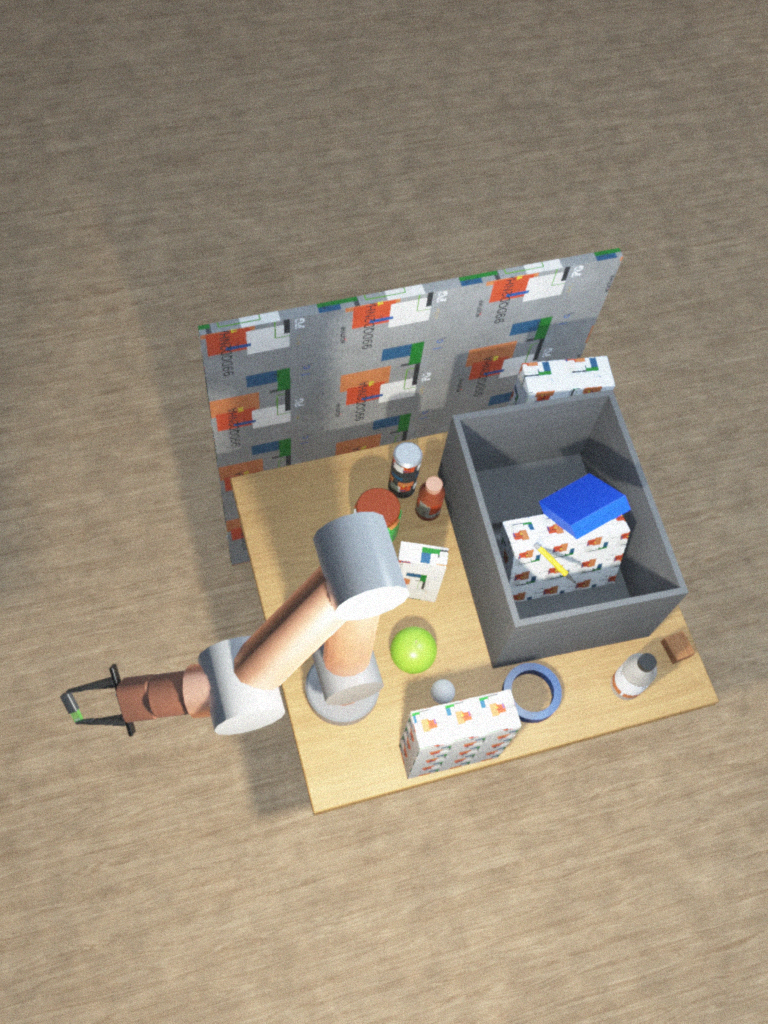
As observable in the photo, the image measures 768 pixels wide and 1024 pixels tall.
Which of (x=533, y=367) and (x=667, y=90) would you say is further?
(x=667, y=90)

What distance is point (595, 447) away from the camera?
2.022 metres

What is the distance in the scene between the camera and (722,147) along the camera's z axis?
11.187ft

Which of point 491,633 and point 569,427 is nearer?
point 491,633

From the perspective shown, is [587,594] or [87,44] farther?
[87,44]

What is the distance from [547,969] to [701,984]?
0.338 m

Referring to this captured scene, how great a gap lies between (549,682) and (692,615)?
942 mm

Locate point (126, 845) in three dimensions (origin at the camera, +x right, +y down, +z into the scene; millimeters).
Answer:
(-567, 735, 2352)

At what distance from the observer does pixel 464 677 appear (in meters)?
1.894

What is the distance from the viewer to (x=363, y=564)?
1.318 meters

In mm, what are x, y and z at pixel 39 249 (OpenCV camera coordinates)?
(-981, -747, 3037)

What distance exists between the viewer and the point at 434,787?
8.060ft

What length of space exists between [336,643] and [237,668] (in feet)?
0.565

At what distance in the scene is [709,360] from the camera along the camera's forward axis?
9.977ft

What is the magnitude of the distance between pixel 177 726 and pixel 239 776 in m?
0.187

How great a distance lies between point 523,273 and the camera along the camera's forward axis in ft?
6.181

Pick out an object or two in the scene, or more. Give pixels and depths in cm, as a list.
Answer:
- pen [553, 561]: 182.0 cm
- plug [71, 706]: 151.7 cm

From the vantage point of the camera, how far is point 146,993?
2.227 meters
